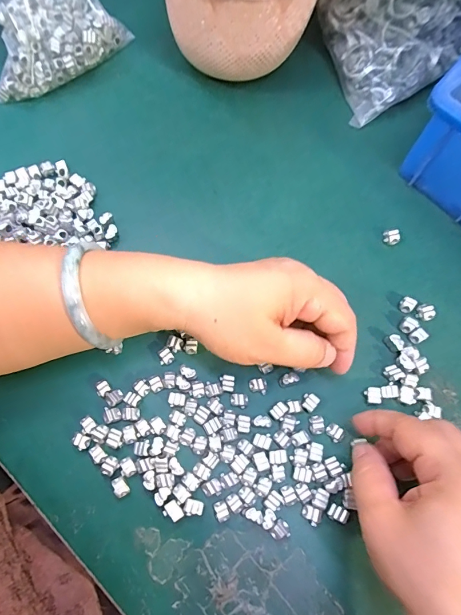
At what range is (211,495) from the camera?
23.9 cm

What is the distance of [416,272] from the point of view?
12.50 inches

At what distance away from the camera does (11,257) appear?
0.218 meters

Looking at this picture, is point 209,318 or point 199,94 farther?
point 199,94

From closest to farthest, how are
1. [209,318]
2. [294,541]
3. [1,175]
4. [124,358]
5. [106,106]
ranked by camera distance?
[209,318] → [294,541] → [124,358] → [1,175] → [106,106]

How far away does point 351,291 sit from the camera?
1.015ft

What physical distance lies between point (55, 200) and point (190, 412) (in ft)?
0.651

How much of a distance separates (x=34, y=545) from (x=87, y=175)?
28.2 cm

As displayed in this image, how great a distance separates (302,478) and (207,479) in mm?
62

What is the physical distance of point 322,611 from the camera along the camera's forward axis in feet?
0.724

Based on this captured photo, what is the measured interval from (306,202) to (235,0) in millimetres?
146

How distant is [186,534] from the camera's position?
230mm

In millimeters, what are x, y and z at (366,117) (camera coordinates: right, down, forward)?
(113, -158, 369)

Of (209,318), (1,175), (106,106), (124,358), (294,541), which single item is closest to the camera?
(209,318)

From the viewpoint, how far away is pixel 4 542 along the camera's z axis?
18.0cm

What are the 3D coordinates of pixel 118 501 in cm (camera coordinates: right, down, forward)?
(-7.5, 13.1, 23.4)

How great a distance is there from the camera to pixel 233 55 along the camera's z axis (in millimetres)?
338

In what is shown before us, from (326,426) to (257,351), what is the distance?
9.1 cm

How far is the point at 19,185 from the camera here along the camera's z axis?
313 millimetres

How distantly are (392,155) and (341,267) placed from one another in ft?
0.379

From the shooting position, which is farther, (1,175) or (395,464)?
(1,175)

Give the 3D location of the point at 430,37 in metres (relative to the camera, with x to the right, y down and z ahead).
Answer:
(0.160, -0.217, 0.368)

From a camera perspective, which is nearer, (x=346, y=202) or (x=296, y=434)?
(x=296, y=434)
